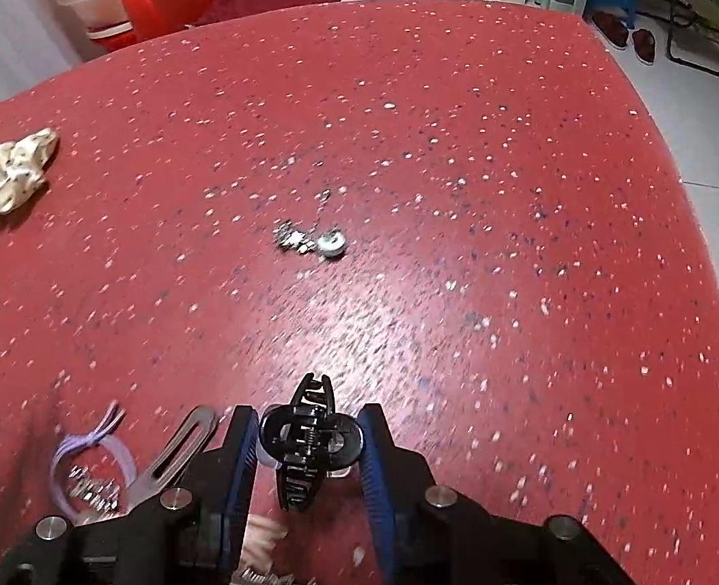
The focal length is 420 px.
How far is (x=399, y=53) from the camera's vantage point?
26.7 cm

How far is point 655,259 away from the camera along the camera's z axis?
191 millimetres

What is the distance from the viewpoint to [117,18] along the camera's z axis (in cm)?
76.9

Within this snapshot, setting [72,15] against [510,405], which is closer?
[510,405]

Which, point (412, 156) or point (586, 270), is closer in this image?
point (586, 270)

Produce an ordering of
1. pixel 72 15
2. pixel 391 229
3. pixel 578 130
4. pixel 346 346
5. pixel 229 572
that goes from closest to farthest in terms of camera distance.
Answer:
pixel 229 572 → pixel 346 346 → pixel 391 229 → pixel 578 130 → pixel 72 15

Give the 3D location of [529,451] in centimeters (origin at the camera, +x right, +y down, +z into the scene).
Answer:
(7.4, 6.5, 15.9)

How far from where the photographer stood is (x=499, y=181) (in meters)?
0.214

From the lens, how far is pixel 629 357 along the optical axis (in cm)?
17.1

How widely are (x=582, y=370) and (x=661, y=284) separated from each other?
0.075 m

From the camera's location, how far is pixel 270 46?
284 mm

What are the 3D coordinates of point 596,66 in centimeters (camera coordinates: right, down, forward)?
(19.4, -17.8, 25.9)

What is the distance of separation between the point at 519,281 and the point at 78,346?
0.230 m

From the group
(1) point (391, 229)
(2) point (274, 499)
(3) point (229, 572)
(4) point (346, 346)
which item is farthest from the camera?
(1) point (391, 229)

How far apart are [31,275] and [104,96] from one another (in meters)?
0.177

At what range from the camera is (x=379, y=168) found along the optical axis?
0.222 meters

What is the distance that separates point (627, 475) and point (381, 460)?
14.1 centimetres

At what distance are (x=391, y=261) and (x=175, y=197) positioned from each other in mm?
131

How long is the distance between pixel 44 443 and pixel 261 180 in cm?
19.1

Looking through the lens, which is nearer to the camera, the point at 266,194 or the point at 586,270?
the point at 586,270

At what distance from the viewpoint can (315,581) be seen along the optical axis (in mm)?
141

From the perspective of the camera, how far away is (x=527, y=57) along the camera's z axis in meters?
0.263

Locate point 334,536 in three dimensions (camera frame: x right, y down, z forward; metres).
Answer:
(-0.007, 0.098, 0.149)
